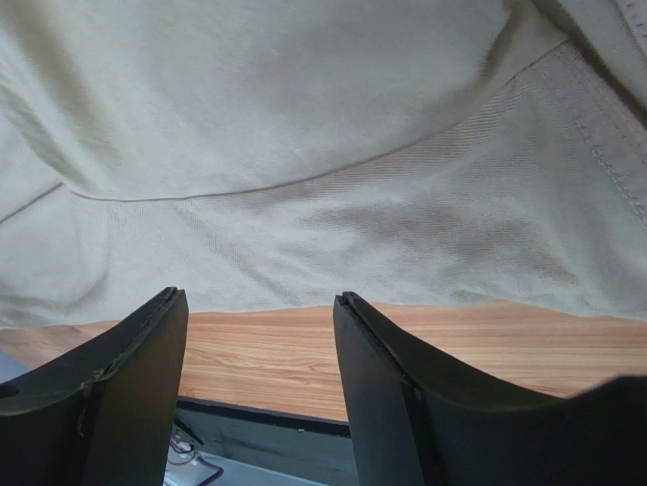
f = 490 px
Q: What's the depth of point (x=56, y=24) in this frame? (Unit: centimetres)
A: Looks like 16.4 centimetres.
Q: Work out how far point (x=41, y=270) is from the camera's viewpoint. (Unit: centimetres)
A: Its depth is about 36.3 centimetres.
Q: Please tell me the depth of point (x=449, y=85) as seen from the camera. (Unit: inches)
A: Somewhere near 5.4 inches.
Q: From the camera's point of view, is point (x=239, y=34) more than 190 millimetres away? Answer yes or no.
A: no
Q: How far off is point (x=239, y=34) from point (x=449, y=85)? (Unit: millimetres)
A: About 63 millimetres.
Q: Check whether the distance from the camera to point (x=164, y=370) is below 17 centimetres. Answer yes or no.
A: yes
